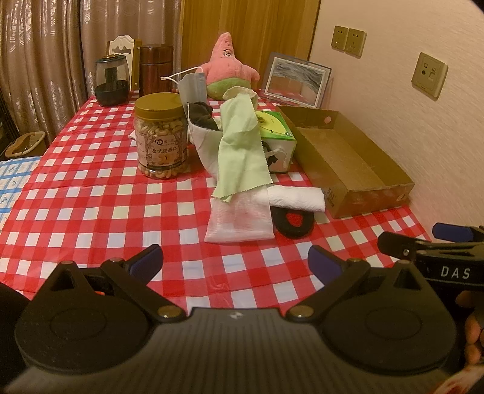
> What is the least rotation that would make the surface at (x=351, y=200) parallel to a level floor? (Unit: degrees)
~90 degrees
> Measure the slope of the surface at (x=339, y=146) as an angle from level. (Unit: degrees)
~1 degree
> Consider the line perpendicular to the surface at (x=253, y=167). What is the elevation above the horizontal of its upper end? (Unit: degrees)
~57 degrees
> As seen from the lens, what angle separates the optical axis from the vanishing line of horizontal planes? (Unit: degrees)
~44 degrees
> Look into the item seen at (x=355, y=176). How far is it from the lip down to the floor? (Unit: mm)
~66 mm
